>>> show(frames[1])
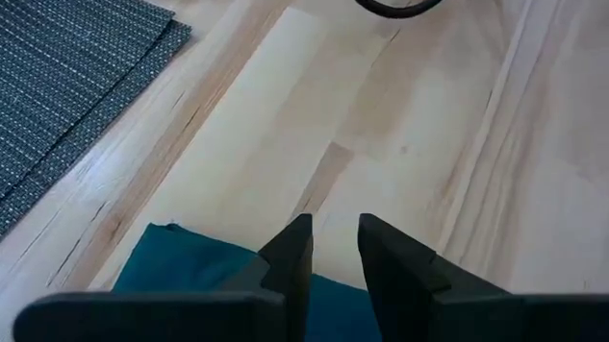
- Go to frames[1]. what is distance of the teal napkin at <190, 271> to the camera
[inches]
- 7.7 inches.
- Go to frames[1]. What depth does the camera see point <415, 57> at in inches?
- 9.9 inches.
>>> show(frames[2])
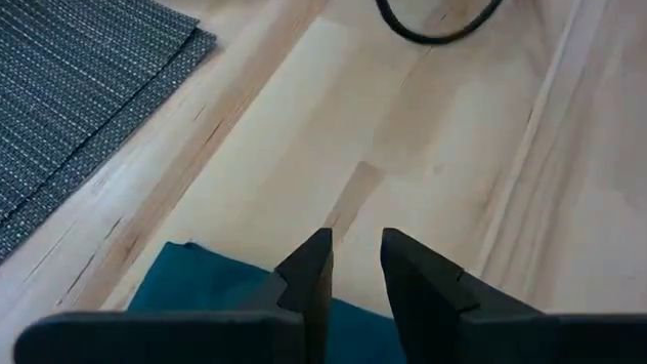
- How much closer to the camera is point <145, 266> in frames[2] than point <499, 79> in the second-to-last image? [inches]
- 1.4 inches.
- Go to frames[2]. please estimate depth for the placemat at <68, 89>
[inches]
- 10.2 inches.
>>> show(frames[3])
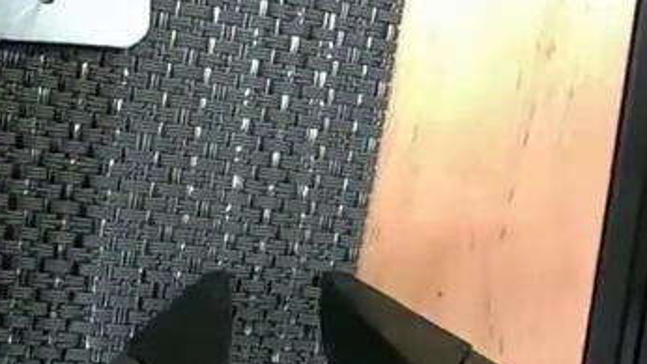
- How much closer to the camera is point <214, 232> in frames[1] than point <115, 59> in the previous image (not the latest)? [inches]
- 2.5 inches.
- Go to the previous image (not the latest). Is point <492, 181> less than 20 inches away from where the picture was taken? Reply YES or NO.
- YES.
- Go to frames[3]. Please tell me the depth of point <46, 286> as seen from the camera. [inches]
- 4.1 inches.
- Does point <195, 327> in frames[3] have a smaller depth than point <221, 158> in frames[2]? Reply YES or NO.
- YES.
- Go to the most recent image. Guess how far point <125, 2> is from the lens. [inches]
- 4.0 inches.
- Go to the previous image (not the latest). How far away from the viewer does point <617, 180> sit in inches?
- 8.5 inches.
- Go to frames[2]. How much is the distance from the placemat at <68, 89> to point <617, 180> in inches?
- 15.9 inches.
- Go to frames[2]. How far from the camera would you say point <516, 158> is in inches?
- 8.8 inches.
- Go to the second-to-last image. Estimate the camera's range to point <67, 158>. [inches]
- 9.3 inches.
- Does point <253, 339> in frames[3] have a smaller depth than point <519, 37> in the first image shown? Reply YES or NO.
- YES.
